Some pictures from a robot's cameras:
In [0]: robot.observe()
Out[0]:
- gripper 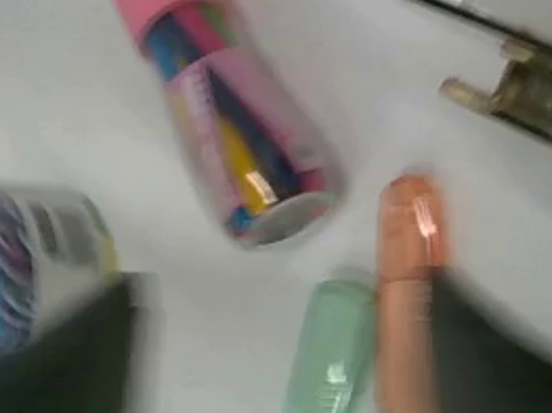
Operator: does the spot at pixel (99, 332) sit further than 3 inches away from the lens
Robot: Yes.
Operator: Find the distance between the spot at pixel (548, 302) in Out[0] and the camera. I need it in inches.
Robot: 10.6 inches.
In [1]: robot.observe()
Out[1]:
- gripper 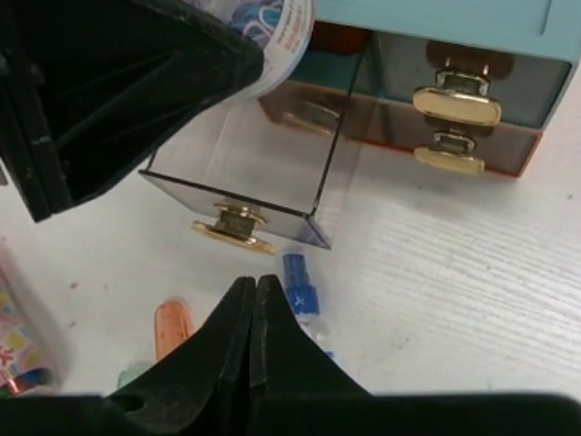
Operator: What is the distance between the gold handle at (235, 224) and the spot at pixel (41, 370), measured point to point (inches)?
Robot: 7.2 inches.
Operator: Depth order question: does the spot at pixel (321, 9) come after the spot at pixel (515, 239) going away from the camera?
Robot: No.
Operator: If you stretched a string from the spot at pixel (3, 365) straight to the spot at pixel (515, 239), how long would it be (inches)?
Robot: 12.4 inches.
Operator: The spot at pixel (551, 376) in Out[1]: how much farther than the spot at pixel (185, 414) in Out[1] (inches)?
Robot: 10.4 inches.
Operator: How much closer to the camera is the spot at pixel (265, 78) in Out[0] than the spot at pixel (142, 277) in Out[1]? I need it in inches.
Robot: 3.2 inches.
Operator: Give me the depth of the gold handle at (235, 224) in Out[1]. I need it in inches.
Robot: 10.5 inches.
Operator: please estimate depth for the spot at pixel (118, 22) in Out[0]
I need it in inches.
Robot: 15.2 inches.
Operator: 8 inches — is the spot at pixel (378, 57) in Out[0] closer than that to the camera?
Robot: No.
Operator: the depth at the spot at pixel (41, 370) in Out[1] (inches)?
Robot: 14.3 inches.
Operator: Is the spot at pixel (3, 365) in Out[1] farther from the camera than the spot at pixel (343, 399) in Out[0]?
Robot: Yes.
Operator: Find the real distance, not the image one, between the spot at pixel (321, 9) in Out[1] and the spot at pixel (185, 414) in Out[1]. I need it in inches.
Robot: 8.6 inches.
